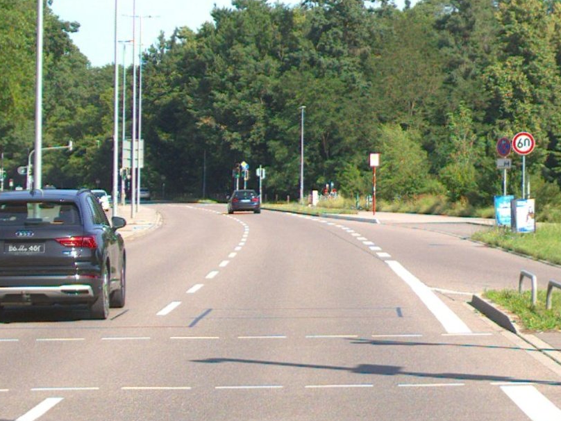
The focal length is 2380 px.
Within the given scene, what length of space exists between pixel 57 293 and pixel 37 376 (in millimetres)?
7486

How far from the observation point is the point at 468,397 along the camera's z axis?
17226 mm

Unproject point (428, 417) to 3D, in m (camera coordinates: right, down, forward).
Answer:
(0.99, 1.36, 15.78)

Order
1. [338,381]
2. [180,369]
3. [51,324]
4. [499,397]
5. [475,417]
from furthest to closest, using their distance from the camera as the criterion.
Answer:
[51,324], [180,369], [338,381], [499,397], [475,417]

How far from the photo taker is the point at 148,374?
19.7 meters

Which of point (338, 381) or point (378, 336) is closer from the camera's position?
point (338, 381)

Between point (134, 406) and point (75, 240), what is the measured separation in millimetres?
10715

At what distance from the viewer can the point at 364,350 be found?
22.3 m

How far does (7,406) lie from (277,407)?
1914mm

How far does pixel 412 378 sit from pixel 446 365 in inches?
53.3

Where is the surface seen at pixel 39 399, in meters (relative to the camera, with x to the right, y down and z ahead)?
(-1.76, 1.37, 17.43)

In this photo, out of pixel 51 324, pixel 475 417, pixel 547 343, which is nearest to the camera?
pixel 475 417

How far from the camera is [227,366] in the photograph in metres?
20.6

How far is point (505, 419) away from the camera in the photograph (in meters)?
15.2

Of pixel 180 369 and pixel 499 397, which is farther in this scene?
pixel 180 369

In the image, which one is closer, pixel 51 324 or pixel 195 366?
pixel 195 366

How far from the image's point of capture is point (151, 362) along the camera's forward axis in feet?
69.7

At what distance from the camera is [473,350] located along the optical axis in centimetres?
2211

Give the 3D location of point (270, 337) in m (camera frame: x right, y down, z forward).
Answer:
(-0.10, 1.30, 24.73)

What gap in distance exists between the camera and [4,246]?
27.2 m

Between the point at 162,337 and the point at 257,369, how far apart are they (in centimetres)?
472

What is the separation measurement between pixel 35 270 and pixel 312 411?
451 inches

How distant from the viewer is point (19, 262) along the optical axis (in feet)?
89.1
